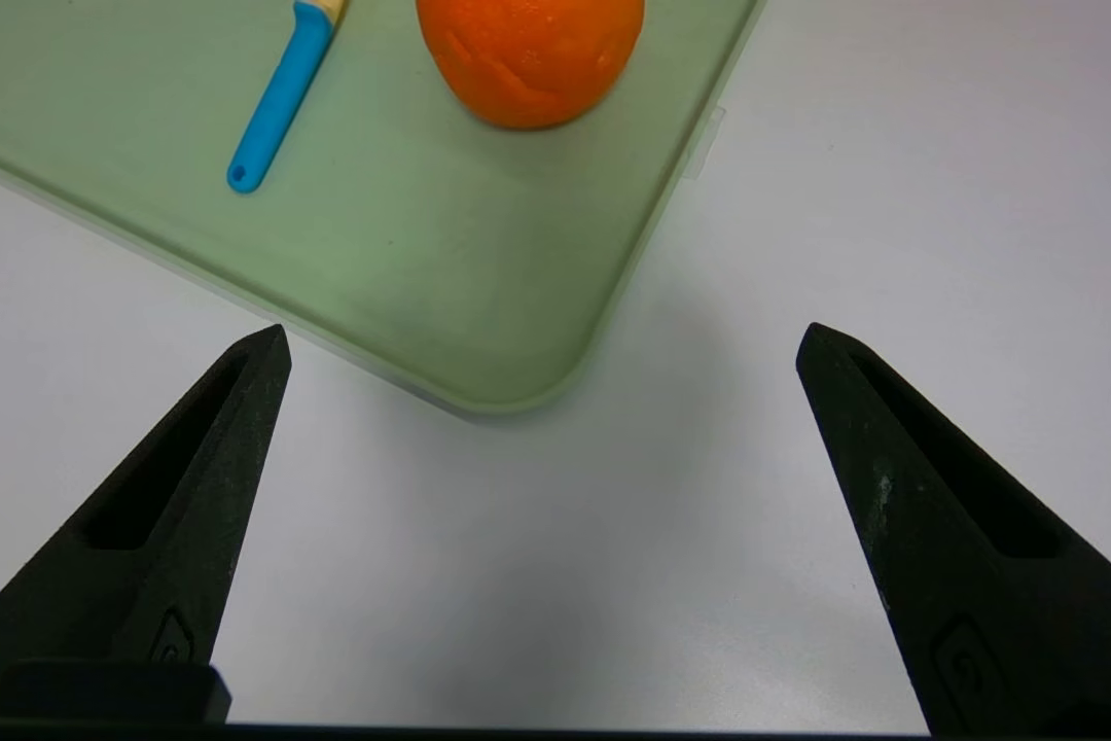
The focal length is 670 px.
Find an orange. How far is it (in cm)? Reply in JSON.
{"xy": [531, 55], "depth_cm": 19.6}
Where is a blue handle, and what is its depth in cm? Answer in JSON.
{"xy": [311, 37], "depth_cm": 26.3}
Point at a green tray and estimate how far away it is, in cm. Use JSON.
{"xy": [434, 235], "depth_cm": 24.9}
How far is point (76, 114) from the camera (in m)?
0.291
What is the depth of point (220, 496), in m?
0.092
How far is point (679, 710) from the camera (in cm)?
20.4
